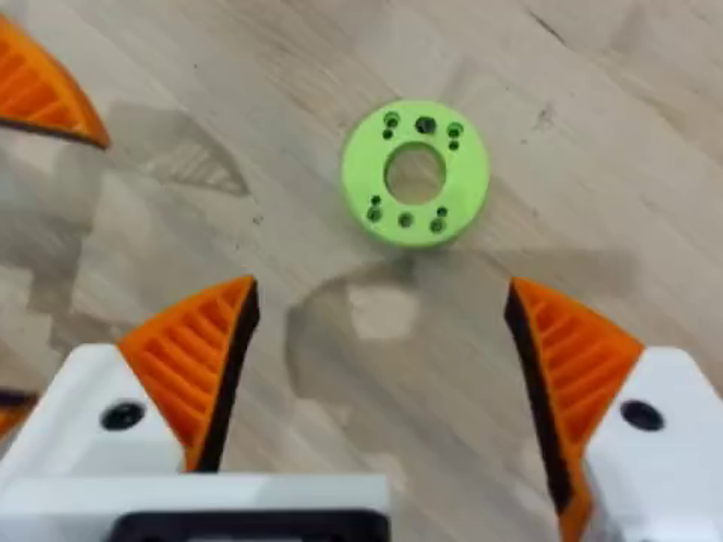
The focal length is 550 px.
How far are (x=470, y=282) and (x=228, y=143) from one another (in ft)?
0.593

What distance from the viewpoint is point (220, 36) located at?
35.6 cm

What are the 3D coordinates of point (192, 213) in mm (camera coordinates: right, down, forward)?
(-111, -38, 361)

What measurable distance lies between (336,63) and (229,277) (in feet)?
0.508

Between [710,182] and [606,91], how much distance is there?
87 mm

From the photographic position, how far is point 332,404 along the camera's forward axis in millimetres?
359

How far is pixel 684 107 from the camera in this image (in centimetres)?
34.1

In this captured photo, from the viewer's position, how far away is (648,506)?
9.7 cm

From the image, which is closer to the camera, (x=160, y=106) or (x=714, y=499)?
(x=714, y=499)

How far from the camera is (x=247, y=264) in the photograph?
36.0 cm

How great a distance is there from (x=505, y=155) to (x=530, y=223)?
1.82 inches

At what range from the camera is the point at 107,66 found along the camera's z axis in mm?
361

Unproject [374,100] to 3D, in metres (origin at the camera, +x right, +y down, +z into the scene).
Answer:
(0.008, -0.110, 0.352)

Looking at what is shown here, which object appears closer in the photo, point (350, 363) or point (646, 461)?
point (646, 461)

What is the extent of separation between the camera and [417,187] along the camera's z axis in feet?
1.147

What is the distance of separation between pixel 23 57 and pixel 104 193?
178mm

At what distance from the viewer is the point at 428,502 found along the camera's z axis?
356 millimetres

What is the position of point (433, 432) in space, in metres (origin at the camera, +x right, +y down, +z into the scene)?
(0.046, 0.104, 0.355)

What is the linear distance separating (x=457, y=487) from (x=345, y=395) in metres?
0.093

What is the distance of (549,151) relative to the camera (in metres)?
0.347
